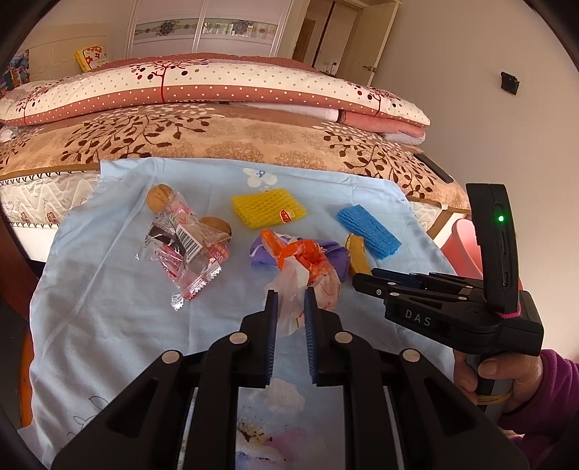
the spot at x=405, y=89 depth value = 159.0 centimeters
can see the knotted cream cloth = NO
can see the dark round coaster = NO
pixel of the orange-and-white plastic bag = x=308, y=267
